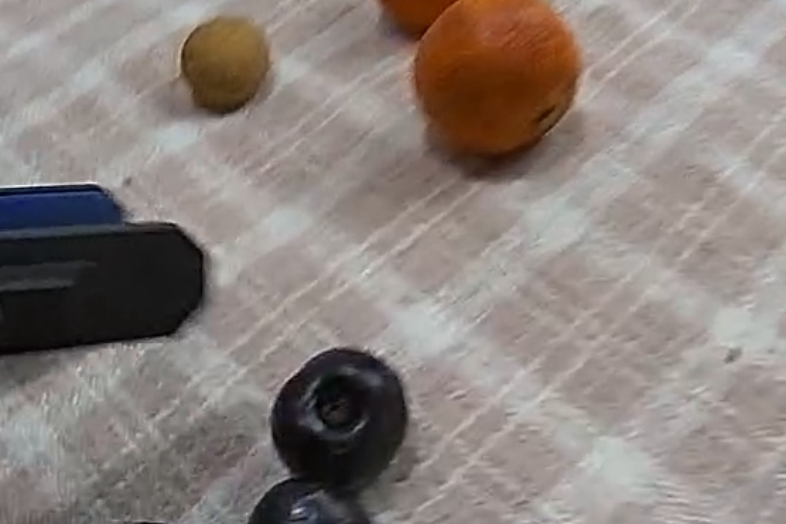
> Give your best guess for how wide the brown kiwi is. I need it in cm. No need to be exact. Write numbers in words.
three centimetres
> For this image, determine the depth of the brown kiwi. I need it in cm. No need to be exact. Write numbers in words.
twenty-three centimetres
